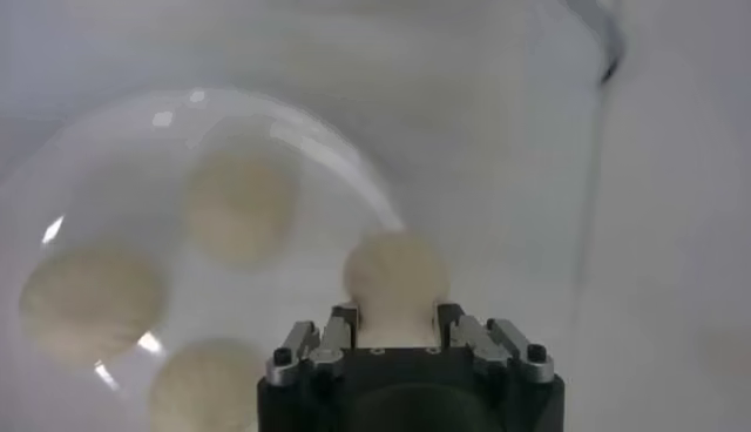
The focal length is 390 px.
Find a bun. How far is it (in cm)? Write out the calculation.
Location: (396, 277)
Edge pixels: (345, 289), (448, 289)
Size in the image = 448 − 345 = 103 px
Physical size ≈ 6.2 cm
Depth = focal length × physical size ÷ size in the image = 390 × 6.2 ÷ 103 = 23.5 cm
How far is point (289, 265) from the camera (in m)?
0.320
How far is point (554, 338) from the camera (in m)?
0.401
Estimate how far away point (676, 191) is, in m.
0.448
